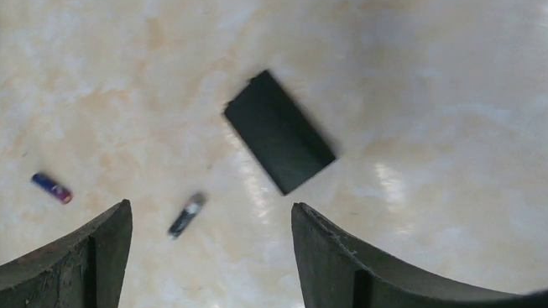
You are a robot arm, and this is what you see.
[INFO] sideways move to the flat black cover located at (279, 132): 0.036 metres to the right
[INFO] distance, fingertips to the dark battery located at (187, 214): 0.107 metres
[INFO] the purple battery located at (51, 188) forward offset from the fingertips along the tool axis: 0.109 metres
